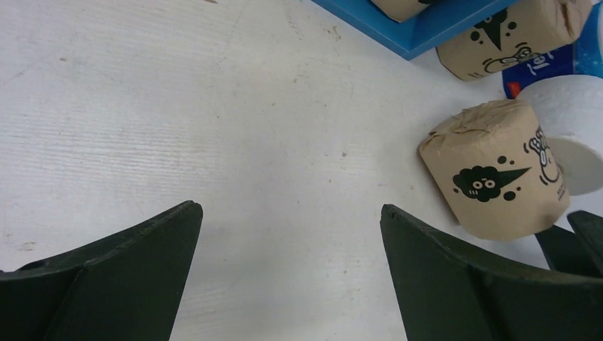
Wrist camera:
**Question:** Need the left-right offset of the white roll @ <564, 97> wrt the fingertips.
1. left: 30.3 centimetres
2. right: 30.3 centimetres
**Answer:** 2

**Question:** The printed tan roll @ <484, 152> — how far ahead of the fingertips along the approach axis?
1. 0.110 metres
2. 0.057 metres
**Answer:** 1

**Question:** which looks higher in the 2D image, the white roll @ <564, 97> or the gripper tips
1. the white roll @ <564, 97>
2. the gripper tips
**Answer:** 1

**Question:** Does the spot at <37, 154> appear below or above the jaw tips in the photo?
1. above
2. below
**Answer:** 1

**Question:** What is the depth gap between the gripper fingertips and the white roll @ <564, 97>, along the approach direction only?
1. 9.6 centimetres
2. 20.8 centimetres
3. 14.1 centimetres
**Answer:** 2

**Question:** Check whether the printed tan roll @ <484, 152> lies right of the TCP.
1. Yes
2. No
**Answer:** 1

